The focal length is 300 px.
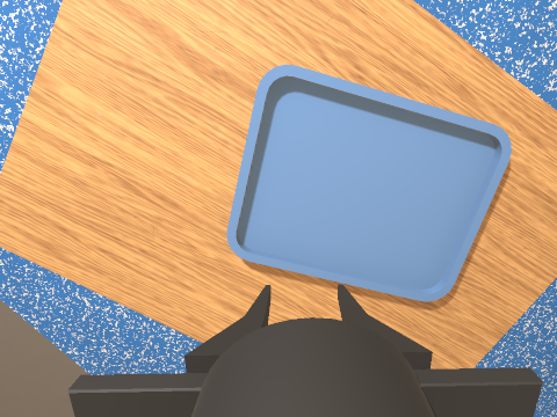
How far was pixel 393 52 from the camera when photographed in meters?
0.226

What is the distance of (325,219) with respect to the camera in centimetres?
26.3

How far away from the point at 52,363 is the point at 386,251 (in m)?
1.431

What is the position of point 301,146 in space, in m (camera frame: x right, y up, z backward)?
(0.020, 0.052, -0.248)

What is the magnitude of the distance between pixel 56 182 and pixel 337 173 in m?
0.240

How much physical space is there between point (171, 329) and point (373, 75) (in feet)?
0.987

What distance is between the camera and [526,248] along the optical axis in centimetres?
26.1

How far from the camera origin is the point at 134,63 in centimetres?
24.3

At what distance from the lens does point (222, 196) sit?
0.876ft

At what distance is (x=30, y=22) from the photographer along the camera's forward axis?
242 mm

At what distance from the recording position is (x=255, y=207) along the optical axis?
0.868 feet

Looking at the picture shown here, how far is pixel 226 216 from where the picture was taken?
27.2 centimetres

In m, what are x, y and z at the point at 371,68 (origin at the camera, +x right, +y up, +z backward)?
(0.075, 0.111, -0.230)

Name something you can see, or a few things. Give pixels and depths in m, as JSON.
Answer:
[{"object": "tray", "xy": [362, 184], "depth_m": 0.253}]

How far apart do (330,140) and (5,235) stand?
0.301 meters

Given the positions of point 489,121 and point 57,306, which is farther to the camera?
point 57,306
